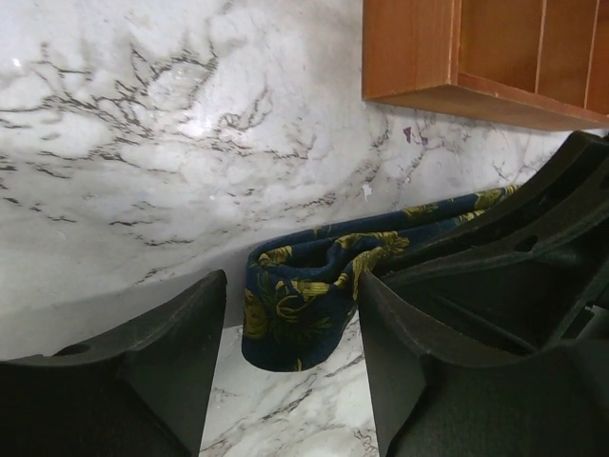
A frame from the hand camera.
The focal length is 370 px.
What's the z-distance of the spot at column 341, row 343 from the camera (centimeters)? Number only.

20.5

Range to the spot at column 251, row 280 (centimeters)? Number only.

14.1

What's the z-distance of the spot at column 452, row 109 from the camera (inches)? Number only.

8.6

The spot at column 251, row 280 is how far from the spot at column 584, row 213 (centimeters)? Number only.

11.8

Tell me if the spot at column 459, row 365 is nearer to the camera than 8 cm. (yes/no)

Yes.

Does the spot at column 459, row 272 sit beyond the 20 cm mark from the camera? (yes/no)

No.

